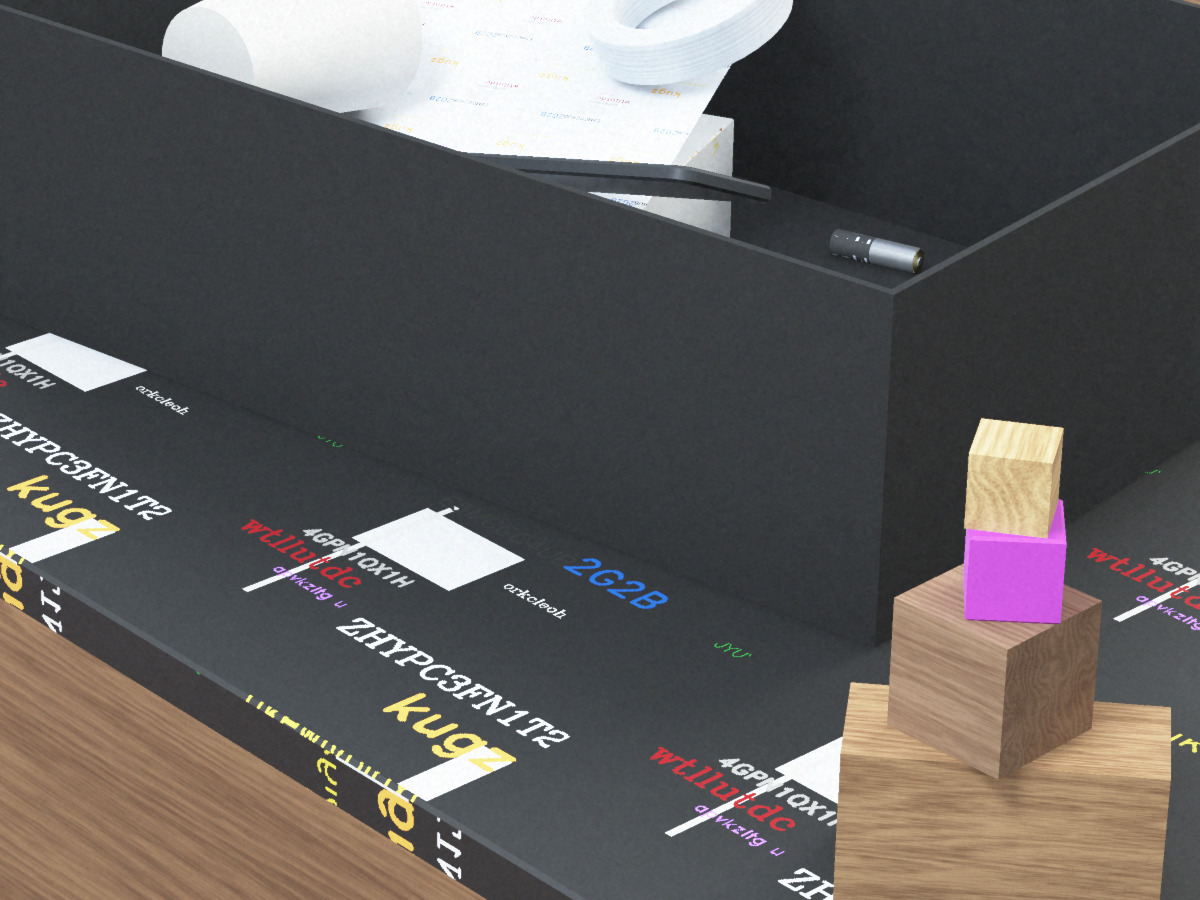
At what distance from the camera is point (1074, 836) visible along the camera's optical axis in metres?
1.544

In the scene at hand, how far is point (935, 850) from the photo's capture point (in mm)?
1555

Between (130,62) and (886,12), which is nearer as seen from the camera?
(130,62)

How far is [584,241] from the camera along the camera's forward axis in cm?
178.1

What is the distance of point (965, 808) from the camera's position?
154.5 centimetres

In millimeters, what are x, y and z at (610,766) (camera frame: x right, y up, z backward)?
(4, -132, -1661)

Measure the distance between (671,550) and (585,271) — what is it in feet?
0.441

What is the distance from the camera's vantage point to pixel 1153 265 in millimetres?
1860

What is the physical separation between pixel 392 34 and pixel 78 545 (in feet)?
1.103

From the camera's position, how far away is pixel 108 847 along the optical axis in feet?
10.315

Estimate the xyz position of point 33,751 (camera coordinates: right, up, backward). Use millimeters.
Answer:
(-466, -248, -3275)

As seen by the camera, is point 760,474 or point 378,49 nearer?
point 760,474

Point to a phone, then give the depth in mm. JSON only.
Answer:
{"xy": [636, 178], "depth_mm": 1863}

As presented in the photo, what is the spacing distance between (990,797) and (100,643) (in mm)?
450

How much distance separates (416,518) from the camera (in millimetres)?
1861

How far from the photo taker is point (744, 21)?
6.617ft

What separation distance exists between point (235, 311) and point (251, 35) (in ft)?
0.445

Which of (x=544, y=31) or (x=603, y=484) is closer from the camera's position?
(x=603, y=484)
